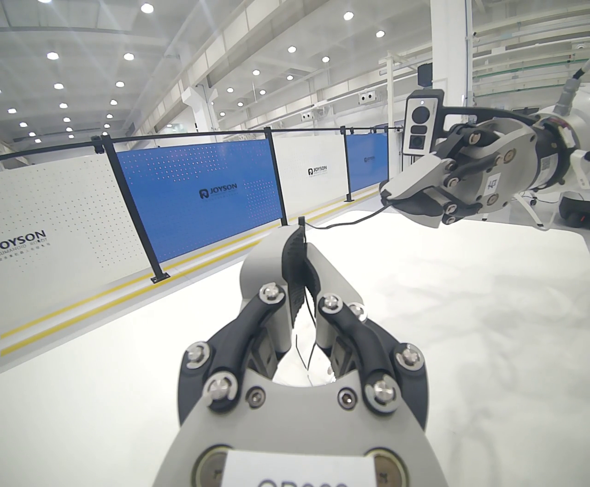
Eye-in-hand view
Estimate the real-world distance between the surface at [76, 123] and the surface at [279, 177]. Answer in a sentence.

Measured point to point, the surface at [76, 123] and the surface at [279, 177] are 5.52m apart.

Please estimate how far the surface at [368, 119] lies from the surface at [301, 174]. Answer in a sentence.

The straight-line distance between the surface at [368, 119] and the surface at [301, 174] is 3.55m.

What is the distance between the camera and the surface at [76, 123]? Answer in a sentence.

The camera is separated from the surface at [76, 123] by 4.56m.

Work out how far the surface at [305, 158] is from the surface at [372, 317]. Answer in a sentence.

In the real scene, the surface at [305, 158] and the surface at [372, 317] are separated by 2.83m, point to point.

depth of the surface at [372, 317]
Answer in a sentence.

From the lens, the surface at [372, 317] is about 0.30m away.

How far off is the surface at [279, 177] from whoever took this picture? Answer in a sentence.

As far as I can tell, the surface at [279, 177] is 2.61m from the camera.

